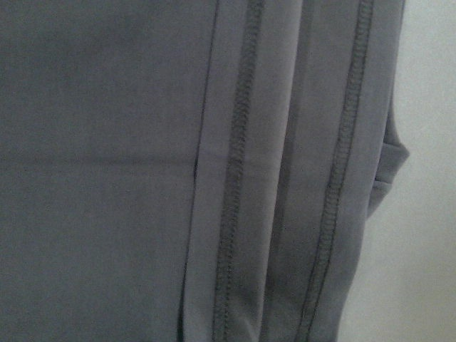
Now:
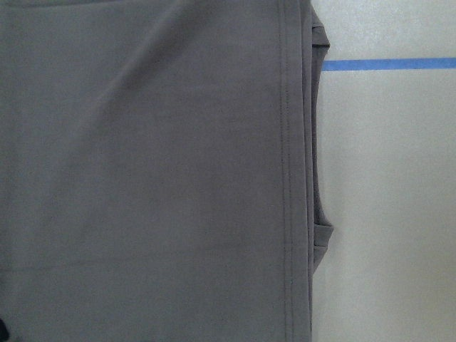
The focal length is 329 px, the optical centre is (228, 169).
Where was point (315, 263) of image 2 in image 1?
[366, 212]
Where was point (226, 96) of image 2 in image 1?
out of view
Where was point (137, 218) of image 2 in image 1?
[15, 74]
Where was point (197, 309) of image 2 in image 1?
[137, 282]
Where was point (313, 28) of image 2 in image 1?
out of view
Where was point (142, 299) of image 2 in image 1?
[11, 257]
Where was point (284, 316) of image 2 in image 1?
[303, 299]
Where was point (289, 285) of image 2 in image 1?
[322, 246]
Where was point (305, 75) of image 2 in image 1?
out of view
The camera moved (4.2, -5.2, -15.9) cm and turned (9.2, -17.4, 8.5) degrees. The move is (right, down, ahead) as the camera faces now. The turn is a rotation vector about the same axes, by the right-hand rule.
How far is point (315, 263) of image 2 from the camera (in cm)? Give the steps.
Match in image 1: (366, 212)
Lens distortion: small
With the camera's turn undone = (366, 212) rotated by (-9.2, 17.4, -8.5) degrees = (525, 248)
Parallax in x = 525 - 315 = 210 px
Pixels from centre = 525 - 228 = 297 px
Depth = (focal length · move right - pixels from centre · move ahead) / parallax = (329 · 4.2 - 297 · (-15.9)) / 210 = (1381.8 - (-4722.3)) / 210 = 6104.1 / 210 = 29.1 cm
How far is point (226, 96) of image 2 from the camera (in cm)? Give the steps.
Match in image 1: out of view, so can't triangulate
Depth ≈ 31.6 cm
